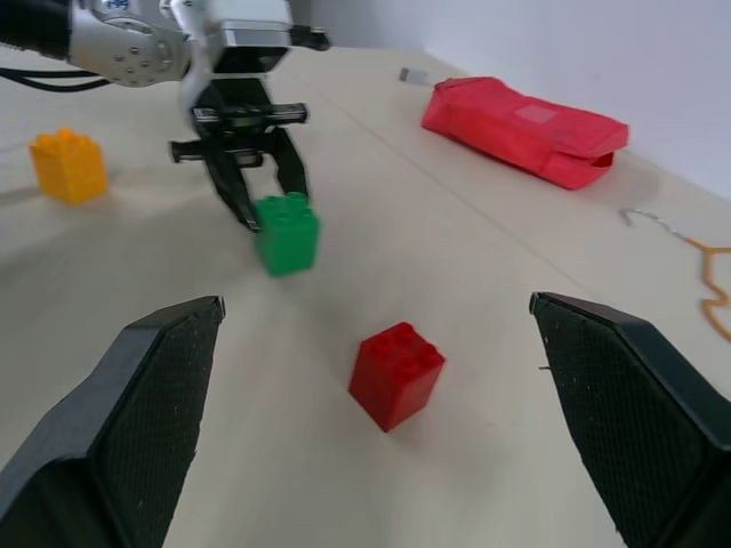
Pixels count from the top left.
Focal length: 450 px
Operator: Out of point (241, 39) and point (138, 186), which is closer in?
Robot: I'd say point (241, 39).
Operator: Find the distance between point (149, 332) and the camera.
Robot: It's about 7.3cm away.
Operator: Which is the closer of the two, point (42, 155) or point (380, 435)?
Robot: I'd say point (380, 435).
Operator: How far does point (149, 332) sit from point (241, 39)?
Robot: 23.1cm or so.
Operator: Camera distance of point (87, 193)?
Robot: It's roughly 32.3cm from the lens.
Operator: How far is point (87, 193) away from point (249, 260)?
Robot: roughly 13.1cm
